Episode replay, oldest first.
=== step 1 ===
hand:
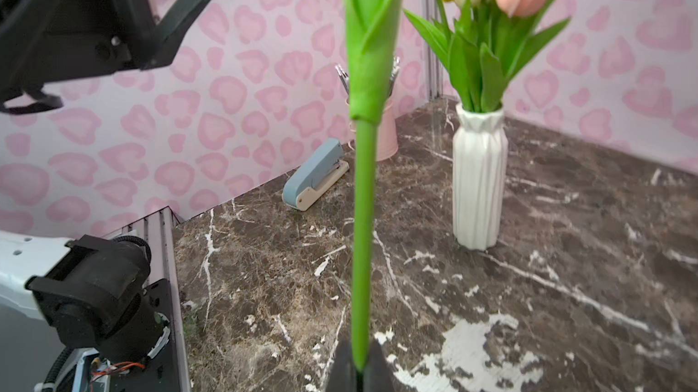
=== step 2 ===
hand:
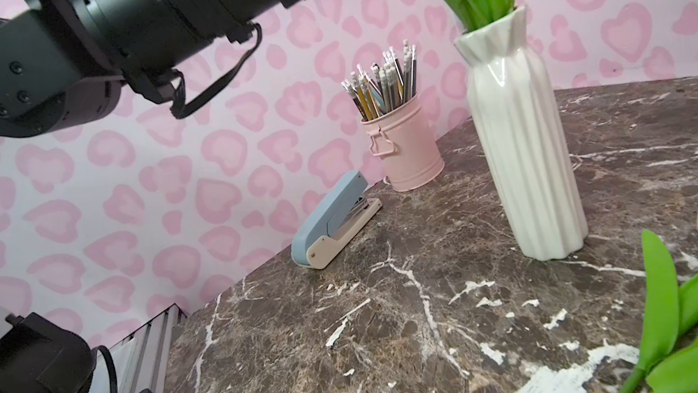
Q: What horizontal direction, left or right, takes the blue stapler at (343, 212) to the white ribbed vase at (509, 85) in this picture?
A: right
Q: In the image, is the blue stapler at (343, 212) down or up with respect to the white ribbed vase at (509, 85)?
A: down
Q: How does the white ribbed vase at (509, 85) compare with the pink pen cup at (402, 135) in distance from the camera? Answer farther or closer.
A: closer
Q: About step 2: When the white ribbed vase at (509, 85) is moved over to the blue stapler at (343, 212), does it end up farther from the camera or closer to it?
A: farther
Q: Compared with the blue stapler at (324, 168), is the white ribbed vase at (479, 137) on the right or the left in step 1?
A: right
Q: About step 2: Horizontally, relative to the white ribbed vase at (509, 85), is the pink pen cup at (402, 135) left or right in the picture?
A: left
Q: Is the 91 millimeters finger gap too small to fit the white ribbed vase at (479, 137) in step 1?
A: no
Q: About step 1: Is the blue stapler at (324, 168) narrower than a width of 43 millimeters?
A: no
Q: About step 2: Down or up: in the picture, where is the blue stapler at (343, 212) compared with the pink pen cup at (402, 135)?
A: down
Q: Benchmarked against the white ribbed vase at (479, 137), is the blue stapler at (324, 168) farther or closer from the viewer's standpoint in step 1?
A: farther
